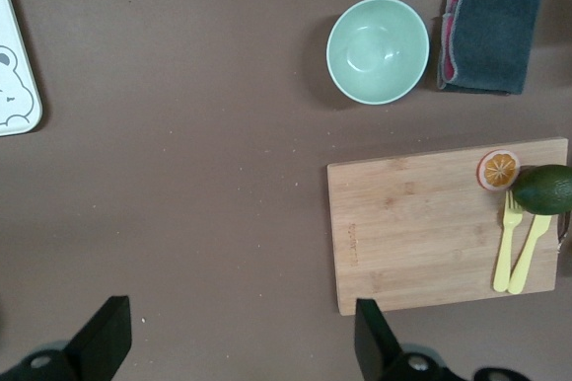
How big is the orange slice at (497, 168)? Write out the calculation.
Real size ≈ 5.8 cm
Endpoints: (488, 189), (507, 150)
Size in pixels = √((507 - 488)² + (189 - 150)²) = 43 px
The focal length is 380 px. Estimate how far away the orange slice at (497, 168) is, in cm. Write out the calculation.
Distance from the camera = focal length × real size / size in pixels = 380 × 5.8 / 43 = 51.3 cm
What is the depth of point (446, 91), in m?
0.503
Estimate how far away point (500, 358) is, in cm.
61.6
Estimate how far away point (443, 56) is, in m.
0.472
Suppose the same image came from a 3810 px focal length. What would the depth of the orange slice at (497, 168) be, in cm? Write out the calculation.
Distance from the camera = focal length × real size / size in pixels = 3810 × 5.8 / 43 = 513.9 cm
